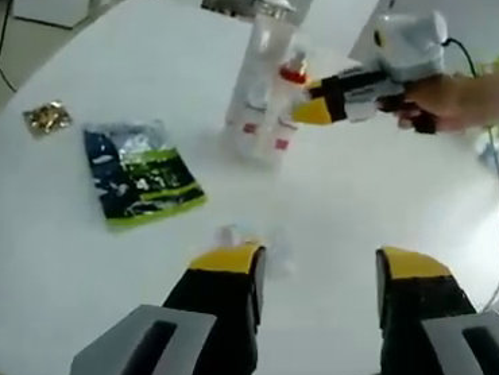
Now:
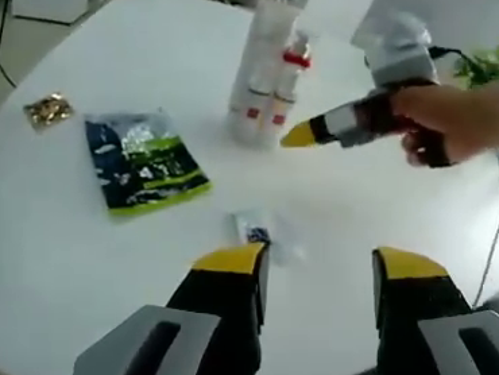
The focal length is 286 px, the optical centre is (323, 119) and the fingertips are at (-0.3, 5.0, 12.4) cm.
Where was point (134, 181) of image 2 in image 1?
[131, 192]
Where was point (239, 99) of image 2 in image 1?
[236, 113]
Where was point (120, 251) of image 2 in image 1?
[116, 261]
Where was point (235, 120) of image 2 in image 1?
[232, 135]
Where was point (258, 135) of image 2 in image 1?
[254, 150]
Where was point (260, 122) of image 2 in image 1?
[257, 137]
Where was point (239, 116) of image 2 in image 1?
[236, 131]
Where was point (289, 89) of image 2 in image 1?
[285, 106]
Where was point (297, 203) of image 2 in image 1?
[293, 216]
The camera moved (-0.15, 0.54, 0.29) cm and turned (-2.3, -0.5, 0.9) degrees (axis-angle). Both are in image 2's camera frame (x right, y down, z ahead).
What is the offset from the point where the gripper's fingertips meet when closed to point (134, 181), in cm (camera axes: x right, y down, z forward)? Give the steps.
In image 1: (131, 192)
Lens distortion: too large to triangulate
Depth by eye: about 23.7 cm
Right of the camera: about -19.0 cm
Down from the camera: about 6.2 cm
Offset = (right, down, depth) - fingertips = (-19.0, 6.2, 23.7) - (-0.3, 5.0, 12.4) = (-18.7, 1.2, 11.3) cm
Between the fingers? no
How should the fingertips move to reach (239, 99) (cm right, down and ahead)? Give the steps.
In image 1: (236, 113)
Lens distortion: small
With the camera's turn undone = (236, 113) rotated by (2.3, 0.5, -0.9) degrees = (238, 103)
Parallax in y = 103 - 99 = 4 px, too small to triangulate
Depth by eye: about 35.5 cm
Right of the camera: about -10.8 cm
Down from the camera: about -2.6 cm
Offset = (right, down, depth) - fingertips = (-10.8, -2.6, 35.5) - (-0.3, 5.0, 12.4) = (-10.5, -7.6, 23.1) cm
Between the fingers? no
